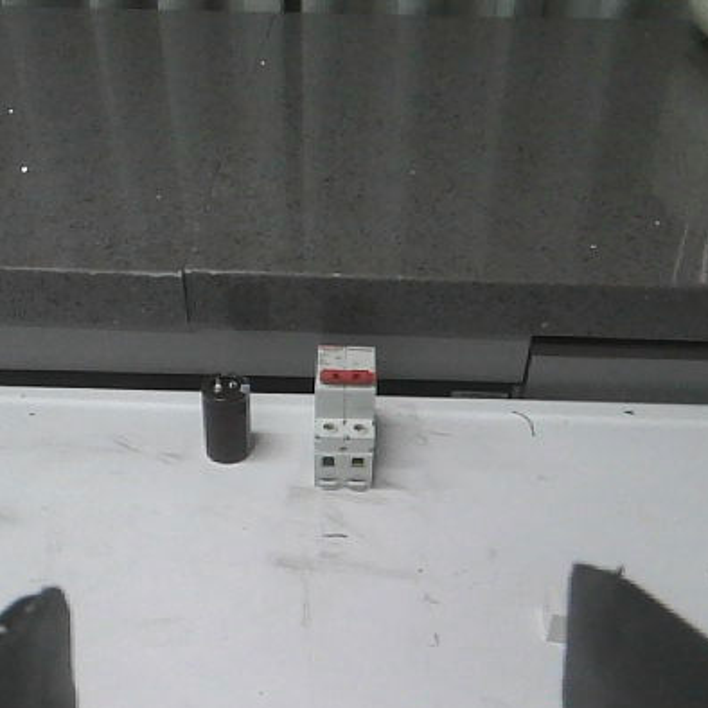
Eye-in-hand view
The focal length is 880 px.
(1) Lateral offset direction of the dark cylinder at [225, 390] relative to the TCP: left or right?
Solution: Pretty sure it's left.
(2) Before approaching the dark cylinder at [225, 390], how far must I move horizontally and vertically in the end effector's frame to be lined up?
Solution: You'd move 56 mm to the left and 105 mm down.
